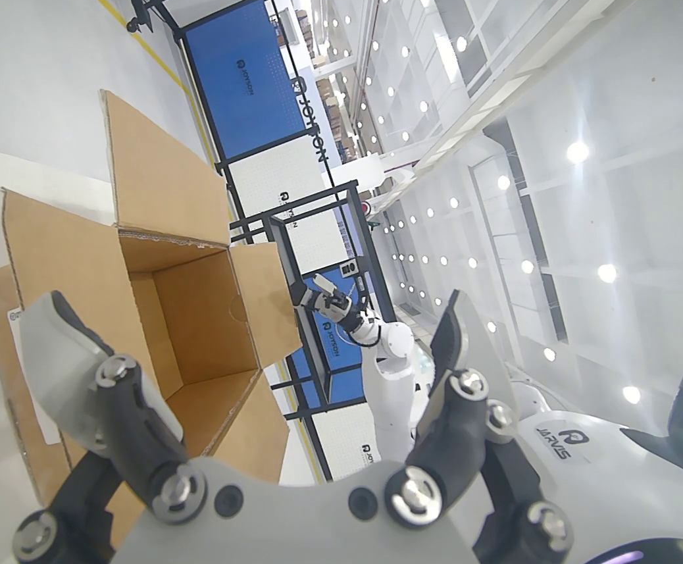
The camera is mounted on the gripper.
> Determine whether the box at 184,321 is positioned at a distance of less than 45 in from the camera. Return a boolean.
true
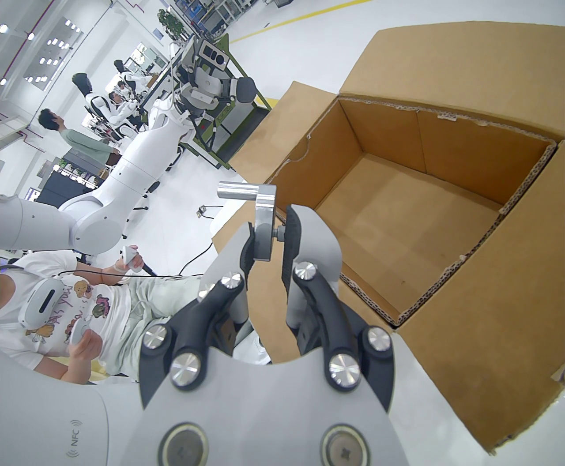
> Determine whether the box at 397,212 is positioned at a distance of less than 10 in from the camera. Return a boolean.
false
